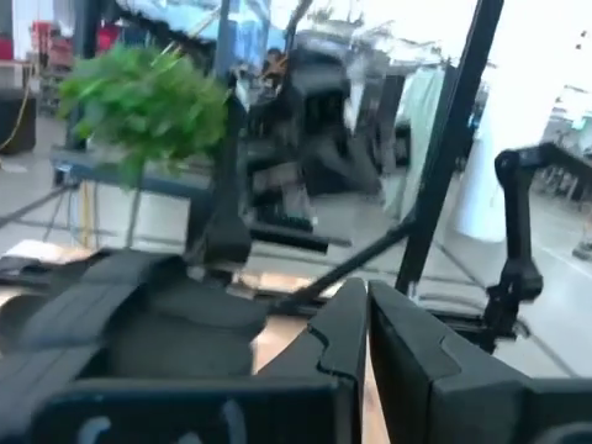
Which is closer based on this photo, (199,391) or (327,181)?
(199,391)

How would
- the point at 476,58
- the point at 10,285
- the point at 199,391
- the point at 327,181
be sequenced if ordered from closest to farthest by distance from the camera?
the point at 199,391 < the point at 327,181 < the point at 476,58 < the point at 10,285

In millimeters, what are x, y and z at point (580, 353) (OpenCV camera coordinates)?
(1698, 786, 2219)

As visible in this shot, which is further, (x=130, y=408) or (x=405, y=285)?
(x=405, y=285)

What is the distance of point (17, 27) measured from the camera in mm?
3610

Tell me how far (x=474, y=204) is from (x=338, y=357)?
4.044 metres

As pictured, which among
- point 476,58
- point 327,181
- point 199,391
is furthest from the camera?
point 476,58

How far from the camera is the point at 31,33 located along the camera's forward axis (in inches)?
142.34

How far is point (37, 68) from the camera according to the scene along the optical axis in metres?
3.710

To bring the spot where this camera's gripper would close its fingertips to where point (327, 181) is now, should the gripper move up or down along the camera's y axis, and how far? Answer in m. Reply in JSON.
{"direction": "up", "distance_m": 0.058}

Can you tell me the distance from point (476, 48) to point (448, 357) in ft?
2.083

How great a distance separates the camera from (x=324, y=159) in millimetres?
372

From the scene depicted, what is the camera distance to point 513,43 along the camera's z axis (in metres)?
3.150

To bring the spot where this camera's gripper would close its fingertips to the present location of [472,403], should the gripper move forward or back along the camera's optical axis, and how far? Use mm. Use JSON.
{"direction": "back", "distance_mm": 65}

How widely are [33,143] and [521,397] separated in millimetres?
4761

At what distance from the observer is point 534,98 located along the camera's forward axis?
3.190m

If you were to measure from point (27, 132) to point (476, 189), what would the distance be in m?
4.276

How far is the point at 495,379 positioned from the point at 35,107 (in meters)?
4.719

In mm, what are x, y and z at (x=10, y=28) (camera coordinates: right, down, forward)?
(-2421, -1645, 3612)

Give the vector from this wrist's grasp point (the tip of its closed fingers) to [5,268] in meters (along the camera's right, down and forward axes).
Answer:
(-0.505, 0.058, 0.600)

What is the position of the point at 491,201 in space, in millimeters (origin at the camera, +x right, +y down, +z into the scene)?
(1868, -195, 3659)

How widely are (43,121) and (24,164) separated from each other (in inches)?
21.89

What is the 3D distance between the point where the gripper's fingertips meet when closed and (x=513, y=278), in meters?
0.744

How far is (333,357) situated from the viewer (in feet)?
0.209

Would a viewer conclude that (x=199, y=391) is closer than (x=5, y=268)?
Yes

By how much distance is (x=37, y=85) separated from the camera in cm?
375.7

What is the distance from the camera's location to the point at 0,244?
2.509 m
